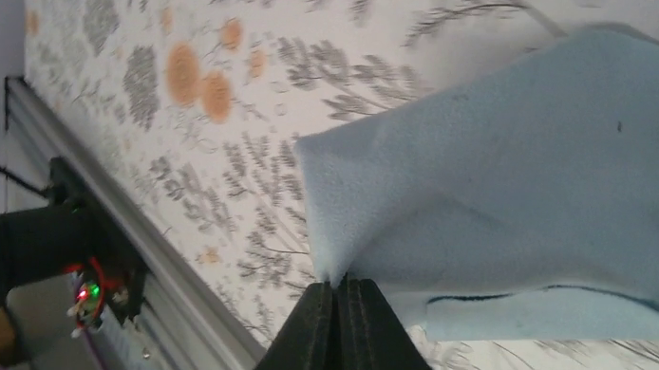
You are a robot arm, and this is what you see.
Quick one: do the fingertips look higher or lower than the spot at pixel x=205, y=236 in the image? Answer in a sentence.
The fingertips are lower in the image.
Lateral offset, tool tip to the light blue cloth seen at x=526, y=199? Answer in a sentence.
With respect to the gripper tips, the lateral displacement of the light blue cloth seen at x=526, y=199 is 5.5 cm right.
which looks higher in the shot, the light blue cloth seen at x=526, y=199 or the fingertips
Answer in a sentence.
The light blue cloth seen at x=526, y=199 is higher in the shot.
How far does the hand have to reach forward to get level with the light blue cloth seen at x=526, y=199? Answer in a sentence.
The light blue cloth seen at x=526, y=199 lies ahead of the gripper tips, along the gripper axis, by 3.6 cm.
